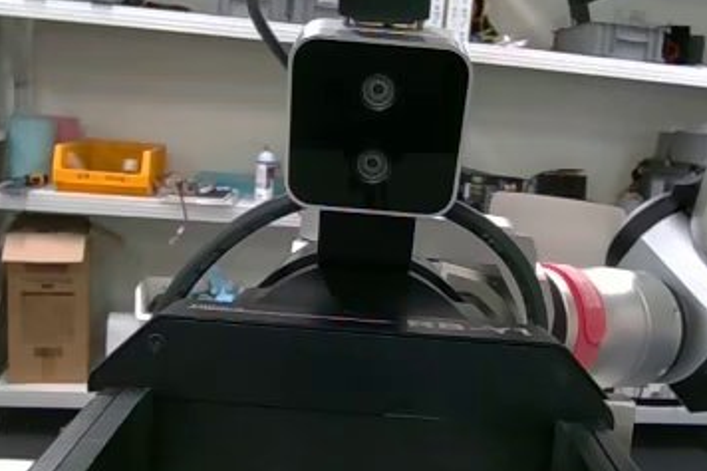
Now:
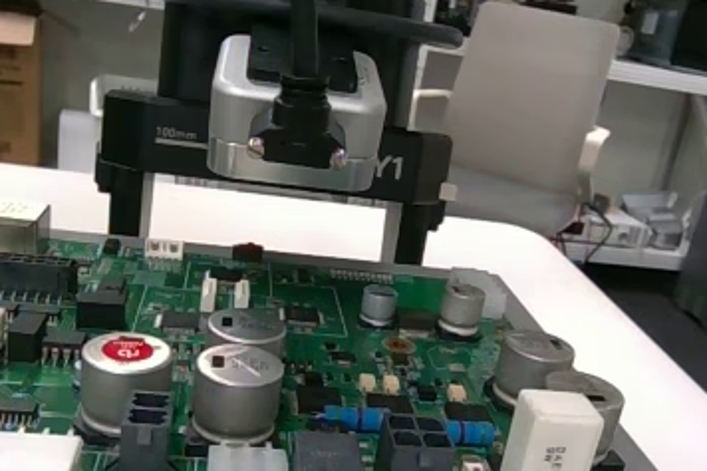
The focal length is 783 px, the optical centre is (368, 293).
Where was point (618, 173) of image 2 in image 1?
hidden
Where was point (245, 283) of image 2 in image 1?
out of view
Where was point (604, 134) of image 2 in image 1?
hidden
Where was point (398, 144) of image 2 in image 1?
out of view
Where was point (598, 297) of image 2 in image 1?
out of view
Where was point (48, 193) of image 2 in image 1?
out of view
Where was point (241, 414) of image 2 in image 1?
out of view
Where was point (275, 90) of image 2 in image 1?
out of view
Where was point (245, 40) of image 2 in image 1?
out of view
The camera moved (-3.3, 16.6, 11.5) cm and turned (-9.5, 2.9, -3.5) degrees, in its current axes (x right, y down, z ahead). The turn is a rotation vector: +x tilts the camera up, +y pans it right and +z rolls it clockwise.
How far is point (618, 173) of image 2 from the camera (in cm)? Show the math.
Match in image 1: hidden, so can't triangulate
Depth by eye ≈ 337.2 cm
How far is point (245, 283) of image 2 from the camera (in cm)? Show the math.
Match in image 1: out of view, so can't triangulate
Depth by eye ≈ 24.3 cm
